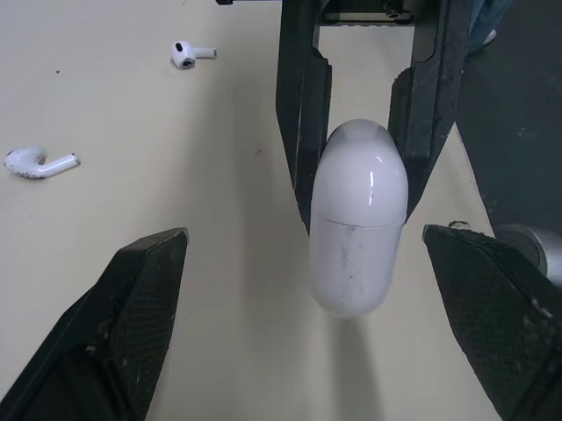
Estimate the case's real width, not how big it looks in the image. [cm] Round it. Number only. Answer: 2
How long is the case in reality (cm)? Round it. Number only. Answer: 5
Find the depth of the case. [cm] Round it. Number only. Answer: 8
